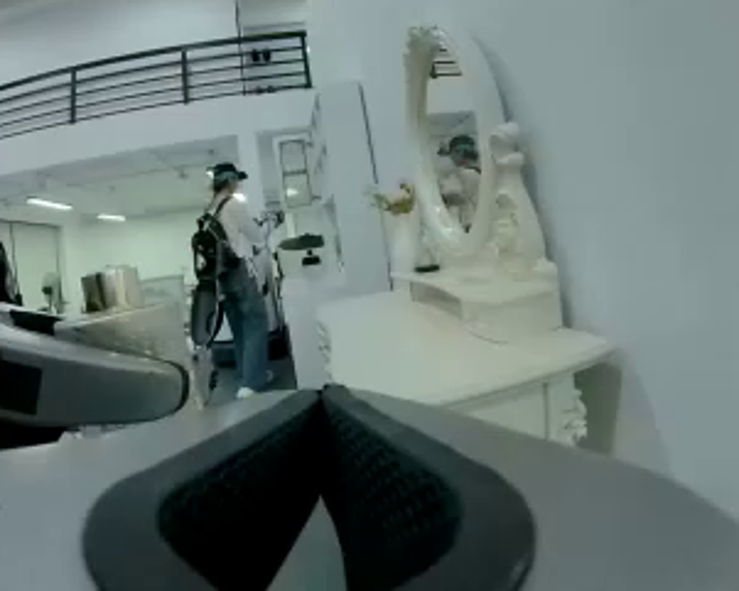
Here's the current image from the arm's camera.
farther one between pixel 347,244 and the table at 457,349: pixel 347,244
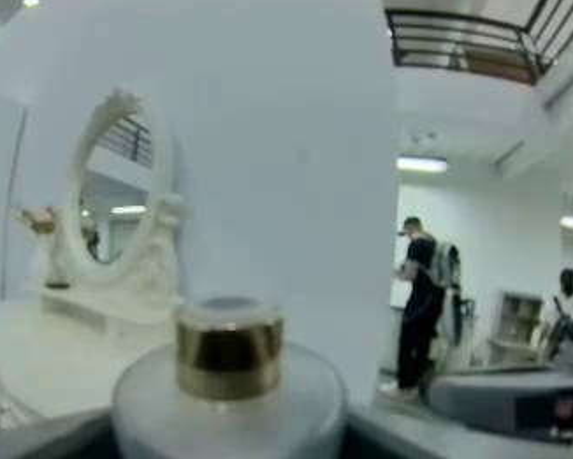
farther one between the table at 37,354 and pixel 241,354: the table at 37,354
